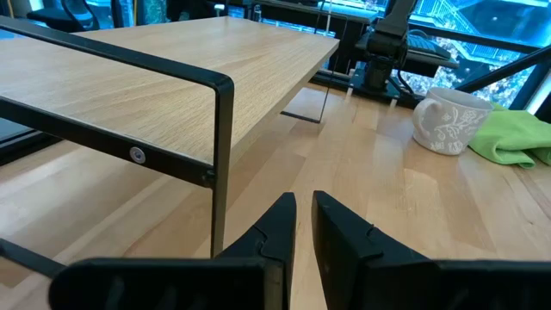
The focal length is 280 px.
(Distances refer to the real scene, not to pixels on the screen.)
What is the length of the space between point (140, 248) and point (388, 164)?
0.37 m

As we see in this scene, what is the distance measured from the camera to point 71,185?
11.88 inches

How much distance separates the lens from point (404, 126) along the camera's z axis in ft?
1.98

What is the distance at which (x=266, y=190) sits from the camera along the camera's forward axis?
0.35 m

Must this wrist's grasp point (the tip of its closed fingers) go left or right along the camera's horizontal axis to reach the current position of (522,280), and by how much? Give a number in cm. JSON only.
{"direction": "right", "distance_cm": 2.1}

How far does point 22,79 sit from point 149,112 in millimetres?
76

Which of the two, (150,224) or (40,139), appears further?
(40,139)

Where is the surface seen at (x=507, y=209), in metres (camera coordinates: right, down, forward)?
(0.324, 0.073, 0.389)

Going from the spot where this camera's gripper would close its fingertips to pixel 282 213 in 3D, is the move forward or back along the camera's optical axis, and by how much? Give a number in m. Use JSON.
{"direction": "back", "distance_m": 0.027}

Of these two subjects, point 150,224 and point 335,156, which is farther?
point 335,156

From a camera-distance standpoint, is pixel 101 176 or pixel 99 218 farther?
pixel 101 176

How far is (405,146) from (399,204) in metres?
0.19

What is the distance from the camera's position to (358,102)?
682 millimetres

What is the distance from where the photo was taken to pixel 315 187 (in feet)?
1.21

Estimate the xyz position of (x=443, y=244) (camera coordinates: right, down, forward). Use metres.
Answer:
(0.187, 0.098, 0.312)

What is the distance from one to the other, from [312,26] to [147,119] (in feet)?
3.45

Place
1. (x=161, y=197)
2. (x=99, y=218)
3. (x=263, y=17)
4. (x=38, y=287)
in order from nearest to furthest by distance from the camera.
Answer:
(x=38, y=287), (x=99, y=218), (x=161, y=197), (x=263, y=17)

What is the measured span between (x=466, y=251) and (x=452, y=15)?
2921 mm

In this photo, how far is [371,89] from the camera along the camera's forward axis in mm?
697

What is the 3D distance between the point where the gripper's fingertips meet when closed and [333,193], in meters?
0.26

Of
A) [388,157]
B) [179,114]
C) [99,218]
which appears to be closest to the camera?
[179,114]

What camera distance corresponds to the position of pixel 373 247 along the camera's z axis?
0.207ft

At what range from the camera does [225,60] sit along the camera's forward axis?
255 millimetres

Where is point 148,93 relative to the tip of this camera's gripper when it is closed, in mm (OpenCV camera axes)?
(-86, -57, 53)

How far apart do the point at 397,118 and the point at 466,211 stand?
1.008 feet

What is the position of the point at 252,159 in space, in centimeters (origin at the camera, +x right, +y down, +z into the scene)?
(-3.7, 0.2, 40.4)

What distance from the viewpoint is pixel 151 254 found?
246mm
